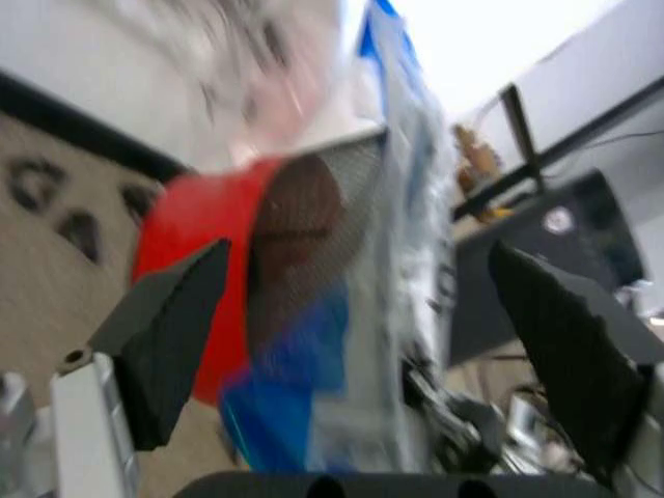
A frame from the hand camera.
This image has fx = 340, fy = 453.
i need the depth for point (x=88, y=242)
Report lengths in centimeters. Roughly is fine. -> 45 cm.
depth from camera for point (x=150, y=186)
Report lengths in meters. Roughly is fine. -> 0.55 m.
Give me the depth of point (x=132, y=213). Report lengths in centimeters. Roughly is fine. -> 52 cm.
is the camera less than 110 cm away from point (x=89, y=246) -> Yes.
